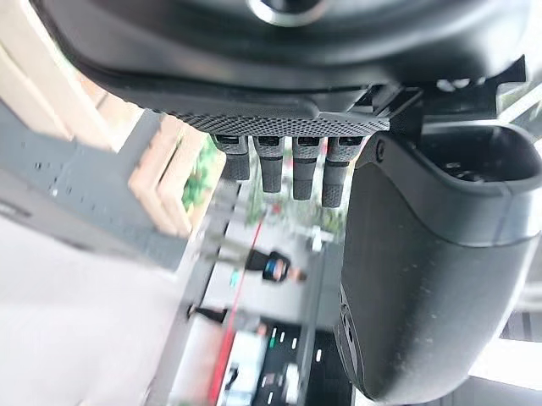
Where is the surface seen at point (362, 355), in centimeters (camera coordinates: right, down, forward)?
(2.6, 4.9, 8.8)

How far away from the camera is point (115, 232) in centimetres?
68.0

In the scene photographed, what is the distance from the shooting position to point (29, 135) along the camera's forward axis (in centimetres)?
37.8

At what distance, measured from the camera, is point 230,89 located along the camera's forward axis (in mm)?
54

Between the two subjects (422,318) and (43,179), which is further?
(43,179)

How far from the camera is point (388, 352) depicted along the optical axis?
0.074 m

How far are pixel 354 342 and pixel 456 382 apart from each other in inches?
1.21

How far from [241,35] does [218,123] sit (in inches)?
1.66

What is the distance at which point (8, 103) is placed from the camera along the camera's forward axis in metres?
0.299

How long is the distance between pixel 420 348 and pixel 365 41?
7.2cm

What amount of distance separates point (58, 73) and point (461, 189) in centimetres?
36.3

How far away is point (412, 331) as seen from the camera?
0.066 metres

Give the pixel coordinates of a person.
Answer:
(275, 269)

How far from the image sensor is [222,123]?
8.6 cm

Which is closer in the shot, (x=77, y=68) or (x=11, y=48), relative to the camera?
(x=77, y=68)

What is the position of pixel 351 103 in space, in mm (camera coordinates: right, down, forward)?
(15, -24, 56)

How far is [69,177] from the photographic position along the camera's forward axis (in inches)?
18.93

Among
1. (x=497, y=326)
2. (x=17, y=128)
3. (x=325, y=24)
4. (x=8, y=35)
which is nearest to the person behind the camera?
(x=325, y=24)
